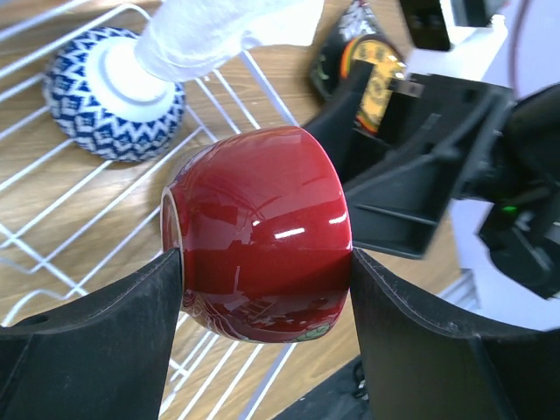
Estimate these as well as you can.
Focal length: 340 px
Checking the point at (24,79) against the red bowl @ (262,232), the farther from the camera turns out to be the point at (24,79).
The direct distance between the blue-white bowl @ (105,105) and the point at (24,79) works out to 8.6 centimetres.
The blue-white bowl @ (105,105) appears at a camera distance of 26.0 centimetres.
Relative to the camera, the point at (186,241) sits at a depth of 13.8 centimetres.
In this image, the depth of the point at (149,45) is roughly 15.6 centimetres.
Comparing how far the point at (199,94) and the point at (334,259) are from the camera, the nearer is the point at (334,259).
